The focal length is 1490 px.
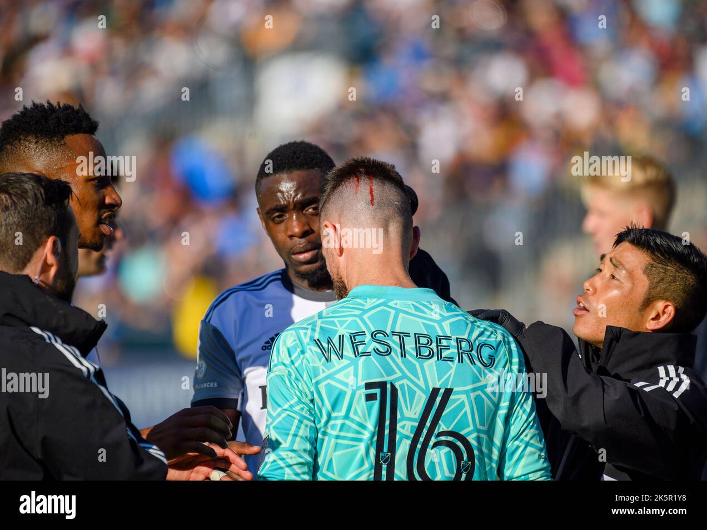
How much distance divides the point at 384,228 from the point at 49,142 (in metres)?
2.15

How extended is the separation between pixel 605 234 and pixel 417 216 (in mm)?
1976

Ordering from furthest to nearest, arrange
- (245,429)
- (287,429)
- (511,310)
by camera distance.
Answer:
(511,310)
(245,429)
(287,429)

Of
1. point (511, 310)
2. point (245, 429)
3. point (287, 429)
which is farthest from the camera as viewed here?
point (511, 310)

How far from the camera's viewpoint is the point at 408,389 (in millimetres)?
3449

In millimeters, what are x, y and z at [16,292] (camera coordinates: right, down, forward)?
(-812, 66, 3588)

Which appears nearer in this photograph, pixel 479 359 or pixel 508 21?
pixel 479 359

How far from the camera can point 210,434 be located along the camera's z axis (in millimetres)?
4430

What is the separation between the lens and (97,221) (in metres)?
5.68

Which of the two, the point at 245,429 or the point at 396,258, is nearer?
the point at 396,258

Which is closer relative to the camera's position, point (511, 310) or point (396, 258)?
point (396, 258)

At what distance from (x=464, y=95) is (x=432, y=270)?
6.13m

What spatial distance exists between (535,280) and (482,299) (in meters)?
0.42

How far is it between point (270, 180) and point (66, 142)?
1171mm

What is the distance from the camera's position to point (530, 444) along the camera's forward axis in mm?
3621

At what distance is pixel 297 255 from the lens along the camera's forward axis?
6.30 metres

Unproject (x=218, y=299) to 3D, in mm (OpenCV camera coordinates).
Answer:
(-579, 149, 6394)

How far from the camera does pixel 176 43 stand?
37.3 ft

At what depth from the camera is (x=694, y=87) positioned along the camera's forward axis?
11384 millimetres

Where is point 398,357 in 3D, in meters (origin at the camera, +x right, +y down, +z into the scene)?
(0.11, 0.22, 3.50)

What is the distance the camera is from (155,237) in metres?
10.5

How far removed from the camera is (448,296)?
5801 millimetres

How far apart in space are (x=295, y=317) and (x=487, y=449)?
2.74 m
